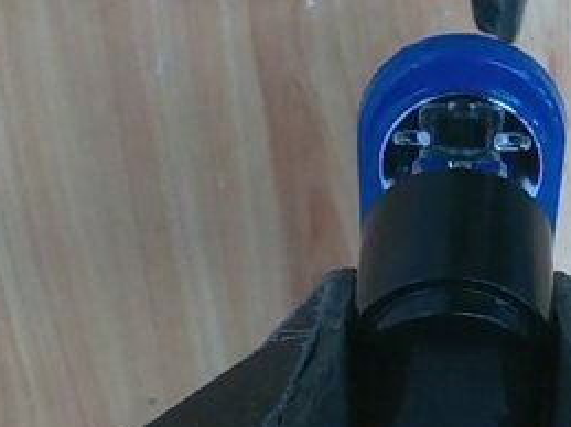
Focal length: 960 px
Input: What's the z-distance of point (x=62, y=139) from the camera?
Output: Around 250 millimeters.
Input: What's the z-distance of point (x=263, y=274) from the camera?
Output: Around 244 millimeters.
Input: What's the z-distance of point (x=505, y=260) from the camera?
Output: Around 121 millimeters.
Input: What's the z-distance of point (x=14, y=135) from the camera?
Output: Around 252 millimeters.
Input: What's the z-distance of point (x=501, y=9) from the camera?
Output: Around 118 millimeters.
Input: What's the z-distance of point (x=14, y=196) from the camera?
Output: Around 252 millimeters.
